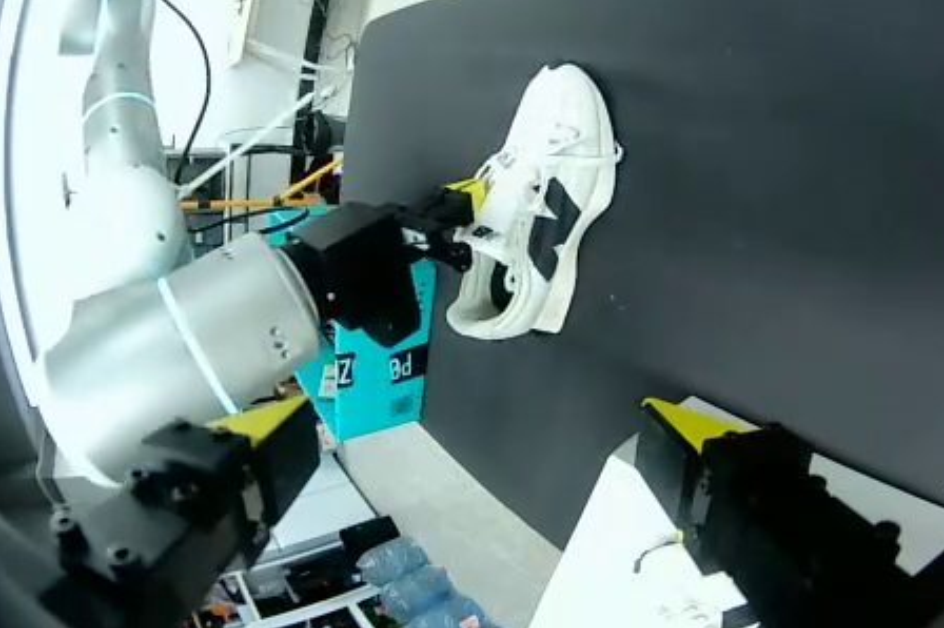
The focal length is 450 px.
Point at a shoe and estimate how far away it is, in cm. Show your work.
Pixel: (548, 182)
Opposite edges: (485, 339), (587, 75)
Apparent span = sqrt((587 - 485)^2 + (339 - 75)^2) = 283 px
Real span ≈ 27.6 cm
Depth = focal length * real span / apparent span = 450 * 27.6 / 283 = 43.9 cm
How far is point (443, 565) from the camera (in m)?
2.190
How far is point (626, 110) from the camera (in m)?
0.398
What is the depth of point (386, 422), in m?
0.679
